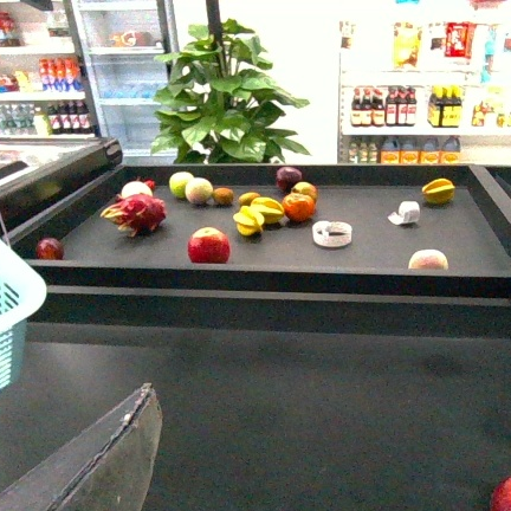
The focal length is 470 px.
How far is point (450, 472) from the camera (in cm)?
58.9
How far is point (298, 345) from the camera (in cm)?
81.2
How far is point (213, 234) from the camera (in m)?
1.06
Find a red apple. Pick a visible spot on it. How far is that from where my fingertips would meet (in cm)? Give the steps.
Where the fingertips would meet: at (341, 395), depth ≈ 10.0 cm
Red apple: at (207, 243), depth ≈ 104.9 cm
Forward = object depth − fingertip depth = 104.9 − 10.0 = 94.9 cm
Right of the fingertips ≈ -22.3 cm
Down from the fingertips ≈ -12.6 cm
Distance = √(forward² + right² + down²) = √(94.9² + (-22.3)² + (-12.6)²) = 98.3 cm
